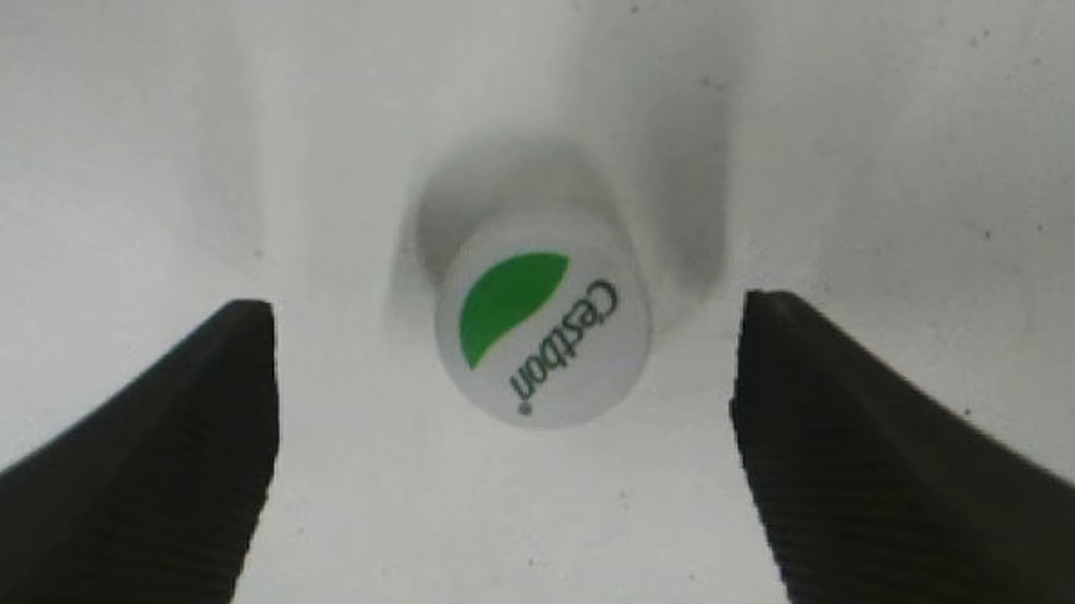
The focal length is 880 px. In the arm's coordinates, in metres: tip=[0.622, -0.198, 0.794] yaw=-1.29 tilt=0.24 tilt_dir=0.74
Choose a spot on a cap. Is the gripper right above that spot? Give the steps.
Cap: pixel (542, 325)
Spot straight below the gripper: (513, 349)
Gap right in the picture ≈ 0.004 m
Gap up in the picture ≈ 0.004 m
Picture right, in the arm's axes = (cos(yaw), sin(yaw)) = (cos(-1.29), sin(-1.29)) = (0.277, -0.961)
Picture up, in the arm's axes = (-sin(yaw), cos(yaw)) = (0.961, 0.277)
Move = gap right * picture right + gap up * picture up = 0.004 * (0.277, -0.961) + 0.004 * (0.961, 0.277) = (0.005, -0.003) m
Goal = tip + move = (0.622, -0.198) + (0.005, -0.003) = (0.627, -0.201) m
Length of the move = sqrt(0.005^2 + (-0.003)^2) = 0.006 m
Lined up (within 0.02 m)? 0.006 < 0.02, so yes
